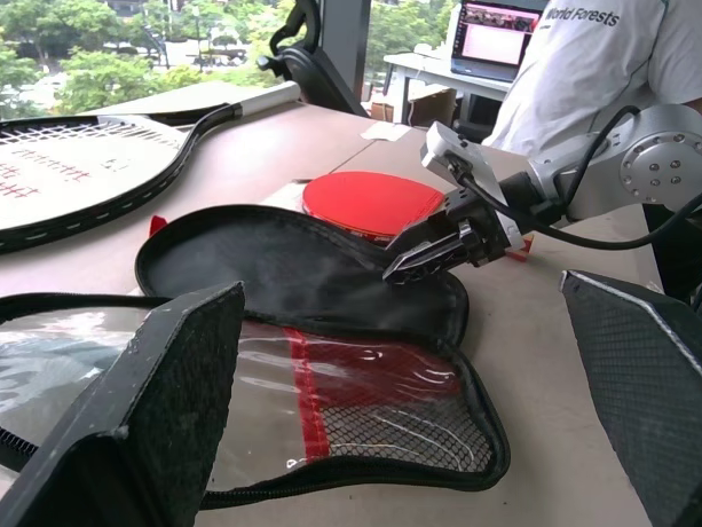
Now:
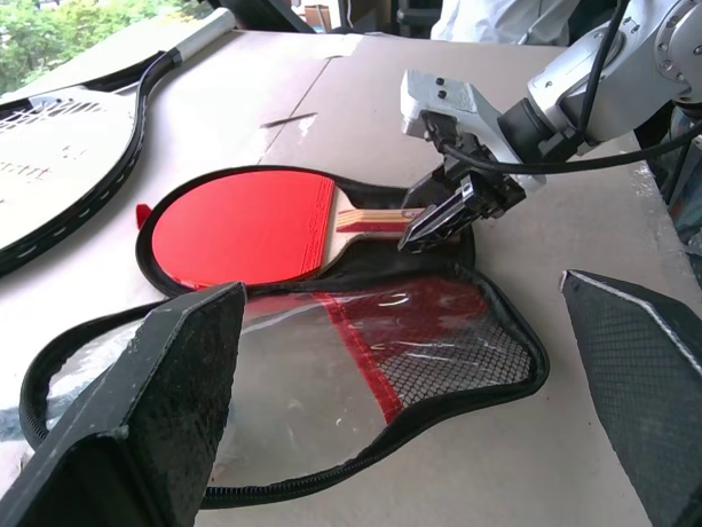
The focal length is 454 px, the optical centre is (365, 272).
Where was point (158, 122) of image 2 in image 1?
[202, 158]
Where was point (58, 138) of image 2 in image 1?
[109, 151]
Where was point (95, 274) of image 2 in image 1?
[88, 269]
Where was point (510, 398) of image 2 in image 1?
[456, 485]
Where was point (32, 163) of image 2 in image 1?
[76, 166]
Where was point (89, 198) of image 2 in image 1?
[112, 204]
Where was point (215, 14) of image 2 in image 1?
[284, 85]
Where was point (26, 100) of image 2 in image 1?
[95, 117]
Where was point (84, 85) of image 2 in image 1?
[149, 115]
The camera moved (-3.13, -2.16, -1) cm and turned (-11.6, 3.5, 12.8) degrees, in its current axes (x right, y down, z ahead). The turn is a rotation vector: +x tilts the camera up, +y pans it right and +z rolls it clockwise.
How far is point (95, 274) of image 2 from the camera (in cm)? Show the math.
In image 1: (88, 269)
Lens distortion: small
Corrected for the turn = (88, 269) rotated by (11.6, -3.5, -12.8) degrees = (42, 243)
Shift in x = 42 − 95 = -53 px
Pixels from centre = 42 − 365 = -323 px
Depth = (focal length × move right − pixels from centre × move ahead) / shift = (454 × (-3.13) − (-323) × (-1)) / (-53) = (-1421.02 − 323) / (-53) = -1744.02 / (-53) = 32.9 cm
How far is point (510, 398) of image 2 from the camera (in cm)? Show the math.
In image 1: (456, 485)
Lens distortion: small
Corrected for the turn = (456, 485) rotated by (11.6, -3.5, -12.8) degrees = (454, 360)
Shift in x = 454 − 510 = -56 px
Pixels from centre = 454 − 365 = 89 px
Depth = (focal length × move right − pixels from centre × move ahead) / shift = (454 × (-3.13) − 89 × (-1)) / (-56) = (-1421.02 − (-89)) / (-56) = -1332.02 / (-56) = 23.8 cm
